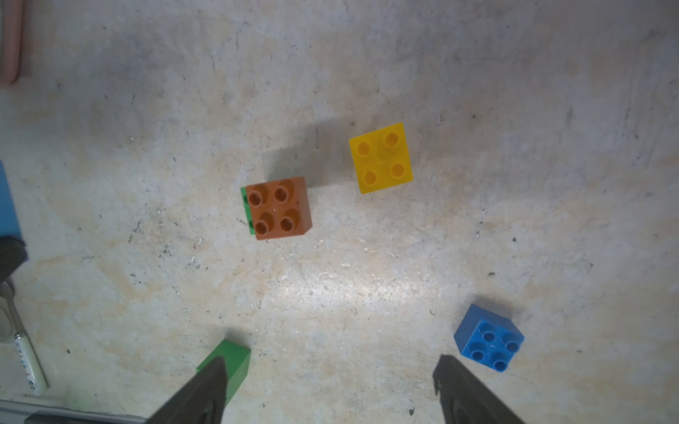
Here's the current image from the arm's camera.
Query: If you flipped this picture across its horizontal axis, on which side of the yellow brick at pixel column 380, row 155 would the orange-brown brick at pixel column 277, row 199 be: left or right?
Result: left
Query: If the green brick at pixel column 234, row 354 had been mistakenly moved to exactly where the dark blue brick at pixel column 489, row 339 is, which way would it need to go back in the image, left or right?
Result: left
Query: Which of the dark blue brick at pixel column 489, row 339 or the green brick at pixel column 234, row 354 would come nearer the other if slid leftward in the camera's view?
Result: the dark blue brick
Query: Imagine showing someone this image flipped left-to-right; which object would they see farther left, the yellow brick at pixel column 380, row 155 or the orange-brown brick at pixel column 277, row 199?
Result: the yellow brick
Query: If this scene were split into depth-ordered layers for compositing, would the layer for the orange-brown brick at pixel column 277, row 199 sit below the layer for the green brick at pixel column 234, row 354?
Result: no
